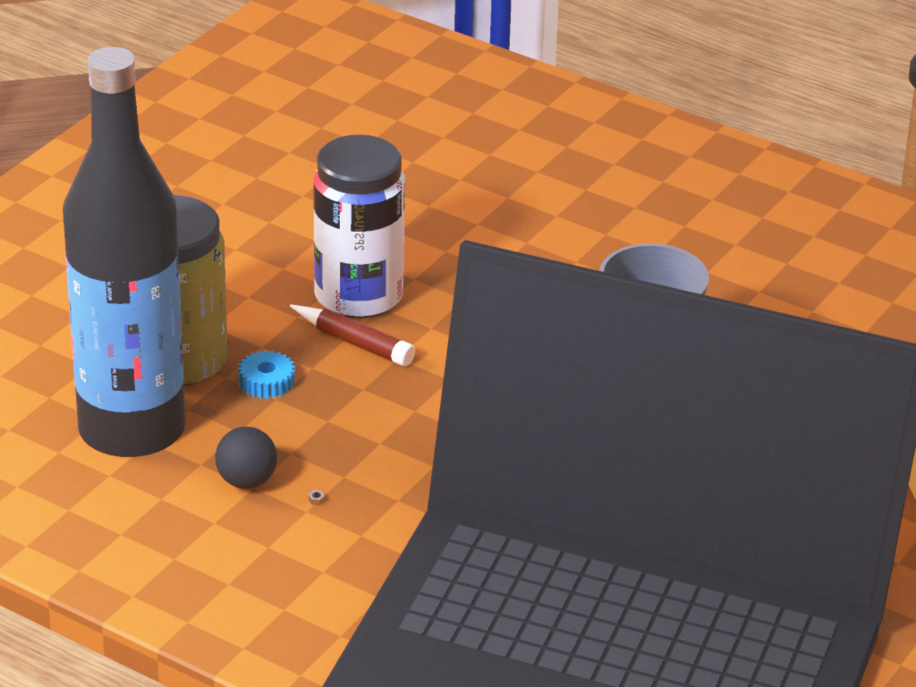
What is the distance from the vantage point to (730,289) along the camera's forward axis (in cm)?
220.9

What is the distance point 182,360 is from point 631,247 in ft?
1.092

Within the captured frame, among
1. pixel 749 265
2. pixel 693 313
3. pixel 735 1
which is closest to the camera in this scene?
pixel 693 313

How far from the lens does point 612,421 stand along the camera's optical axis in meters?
1.909

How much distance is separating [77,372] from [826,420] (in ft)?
1.716

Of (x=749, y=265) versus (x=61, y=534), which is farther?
(x=749, y=265)

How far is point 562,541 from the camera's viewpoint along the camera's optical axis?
1.950m

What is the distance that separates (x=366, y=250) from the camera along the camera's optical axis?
2.125 metres

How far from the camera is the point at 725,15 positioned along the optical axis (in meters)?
4.345

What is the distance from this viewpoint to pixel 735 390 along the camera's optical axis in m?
1.872

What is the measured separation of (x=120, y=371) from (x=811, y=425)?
1.558 ft

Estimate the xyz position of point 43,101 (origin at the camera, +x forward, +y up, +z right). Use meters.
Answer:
(3.259, 0.271, -0.465)

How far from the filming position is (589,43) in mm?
4271

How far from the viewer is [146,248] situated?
6.335 feet

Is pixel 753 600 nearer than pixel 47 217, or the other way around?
pixel 753 600

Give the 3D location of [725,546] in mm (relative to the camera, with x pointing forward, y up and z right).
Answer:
(1911, -133, 176)

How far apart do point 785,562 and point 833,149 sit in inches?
87.25
